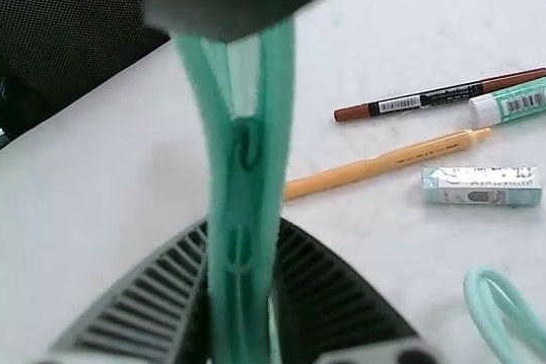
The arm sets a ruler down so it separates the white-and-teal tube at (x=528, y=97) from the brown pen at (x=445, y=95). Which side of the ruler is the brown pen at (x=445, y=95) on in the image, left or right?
left
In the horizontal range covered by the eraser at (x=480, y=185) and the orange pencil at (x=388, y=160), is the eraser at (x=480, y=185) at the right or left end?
right
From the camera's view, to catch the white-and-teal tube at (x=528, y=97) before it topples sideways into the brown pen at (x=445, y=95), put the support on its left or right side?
left
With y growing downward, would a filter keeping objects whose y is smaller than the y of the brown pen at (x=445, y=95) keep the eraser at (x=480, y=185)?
no
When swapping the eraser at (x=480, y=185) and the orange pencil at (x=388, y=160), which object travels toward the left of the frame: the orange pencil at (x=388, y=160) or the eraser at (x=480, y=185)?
the eraser
